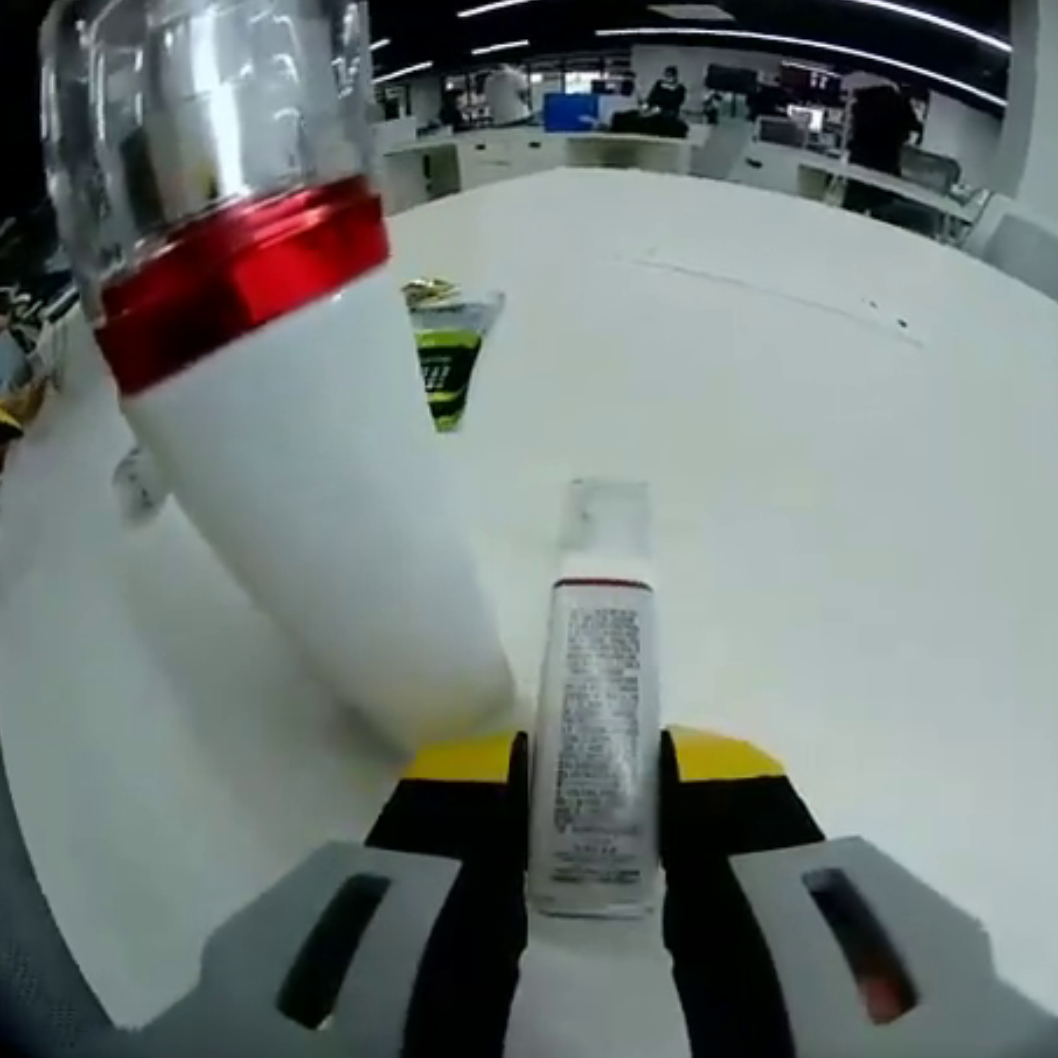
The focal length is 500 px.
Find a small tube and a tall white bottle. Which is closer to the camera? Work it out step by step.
Small tube: pixel (594, 778), depth ≈ 8.9 cm
Tall white bottle: pixel (241, 195), depth ≈ 3.3 cm
Depths: 3.3 < 8.9
Answer: tall white bottle
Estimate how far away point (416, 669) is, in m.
0.093
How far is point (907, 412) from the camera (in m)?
0.232
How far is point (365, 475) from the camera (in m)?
0.062
